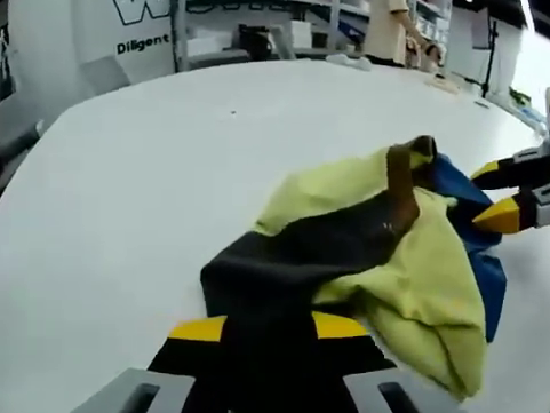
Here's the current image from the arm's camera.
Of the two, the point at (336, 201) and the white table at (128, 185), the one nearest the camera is the point at (336, 201).
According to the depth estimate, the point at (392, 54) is one hundred sixteen centimetres from the camera.
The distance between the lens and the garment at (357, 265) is twelve centimetres.
